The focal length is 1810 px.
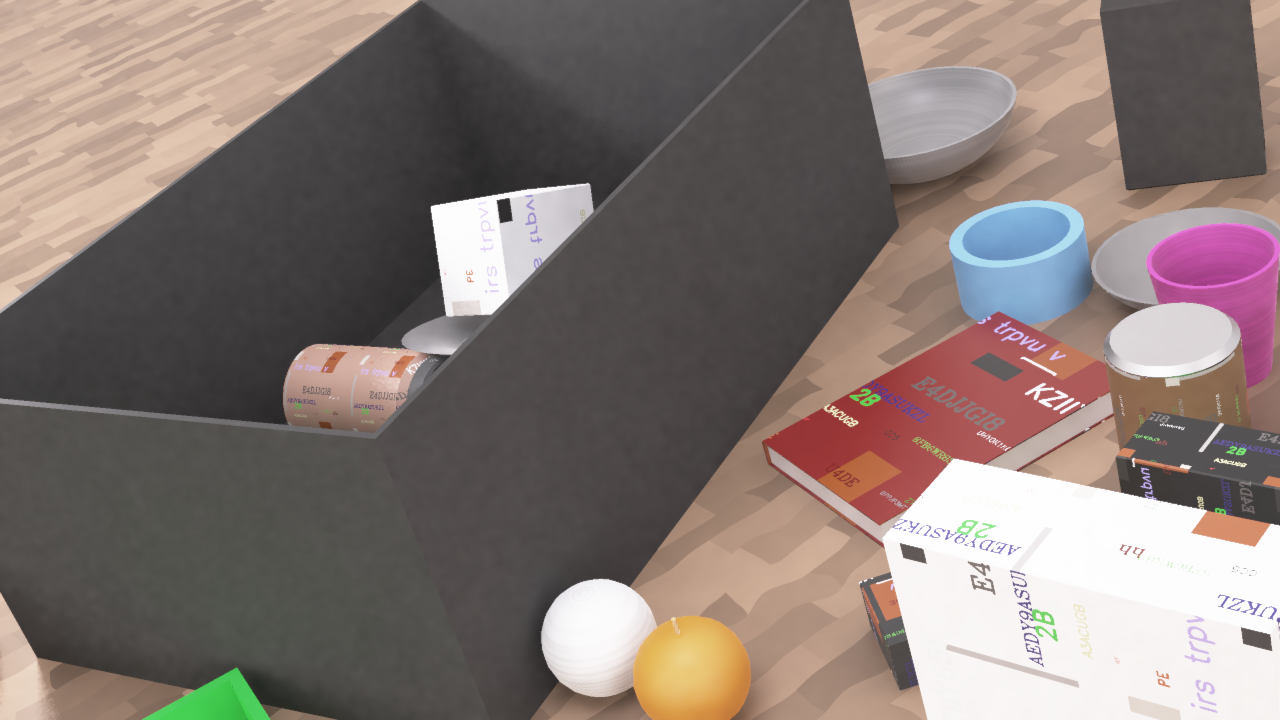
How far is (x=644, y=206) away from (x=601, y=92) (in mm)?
404

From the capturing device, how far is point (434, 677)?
3.334ft

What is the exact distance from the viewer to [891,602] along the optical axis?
0.996 m

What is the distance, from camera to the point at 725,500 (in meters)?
1.181

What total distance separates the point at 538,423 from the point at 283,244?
45.6 centimetres

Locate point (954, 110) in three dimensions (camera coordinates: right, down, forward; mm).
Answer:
(271, -215, 1558)

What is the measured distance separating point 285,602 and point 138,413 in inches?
5.43

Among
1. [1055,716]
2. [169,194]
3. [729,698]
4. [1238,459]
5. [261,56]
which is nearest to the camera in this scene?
[1055,716]

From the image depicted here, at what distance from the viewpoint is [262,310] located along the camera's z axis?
4.594ft

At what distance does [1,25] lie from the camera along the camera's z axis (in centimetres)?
278.0

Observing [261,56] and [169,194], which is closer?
[169,194]

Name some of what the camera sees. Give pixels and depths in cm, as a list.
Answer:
- ball (596, 636): 100.5 cm
- box (502, 242): 132.8 cm

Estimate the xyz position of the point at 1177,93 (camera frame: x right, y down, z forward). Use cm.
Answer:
(39.7, -19.7, 133.5)

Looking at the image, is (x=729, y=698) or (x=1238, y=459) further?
(x=729, y=698)

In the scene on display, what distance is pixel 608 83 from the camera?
1494mm

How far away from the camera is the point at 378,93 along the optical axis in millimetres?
1502

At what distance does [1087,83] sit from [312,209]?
67.3 cm

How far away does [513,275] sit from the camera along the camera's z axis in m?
1.338
